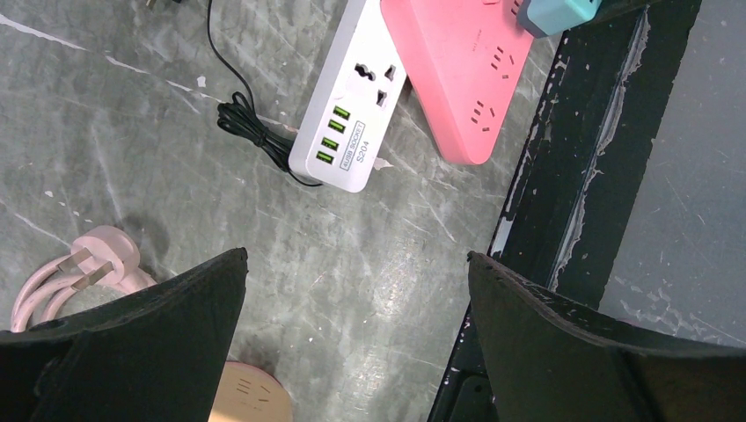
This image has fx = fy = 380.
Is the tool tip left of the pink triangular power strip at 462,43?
yes
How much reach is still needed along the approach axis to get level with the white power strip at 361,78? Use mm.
Around 148 mm to go.
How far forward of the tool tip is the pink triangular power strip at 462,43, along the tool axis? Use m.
About 0.167 m.
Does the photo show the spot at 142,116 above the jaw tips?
Yes.
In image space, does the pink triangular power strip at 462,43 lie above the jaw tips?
Yes.
